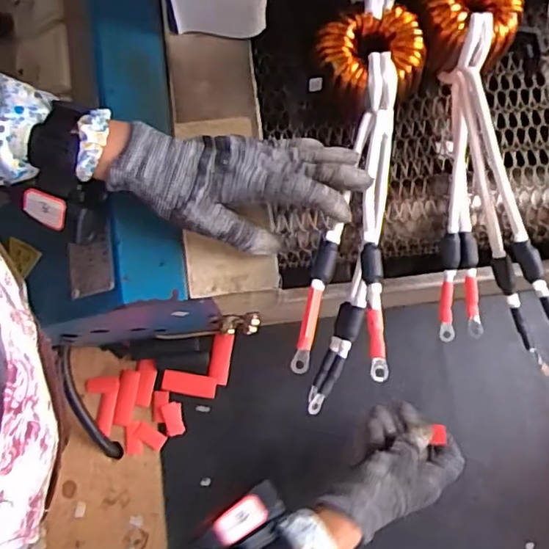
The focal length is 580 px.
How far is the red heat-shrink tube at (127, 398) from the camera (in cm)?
64.8
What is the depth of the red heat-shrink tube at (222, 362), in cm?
65.4
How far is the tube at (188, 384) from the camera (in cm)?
64.8
